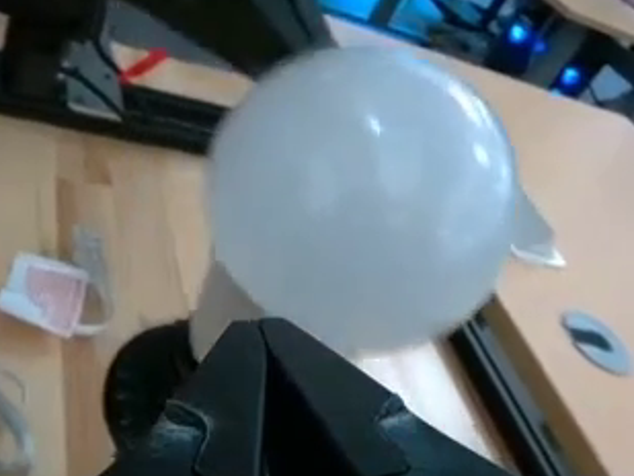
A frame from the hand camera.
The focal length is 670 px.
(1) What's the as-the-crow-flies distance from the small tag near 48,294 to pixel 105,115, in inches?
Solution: approx 8.5 in
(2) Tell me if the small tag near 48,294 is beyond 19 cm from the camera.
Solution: Yes.
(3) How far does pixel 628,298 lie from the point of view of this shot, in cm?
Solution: 81.8 cm from the camera.
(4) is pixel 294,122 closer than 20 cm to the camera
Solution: Yes.
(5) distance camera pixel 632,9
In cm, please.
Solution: Somewhere near 305.9 cm.
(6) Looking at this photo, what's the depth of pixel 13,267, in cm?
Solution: Close to 42.2 cm.
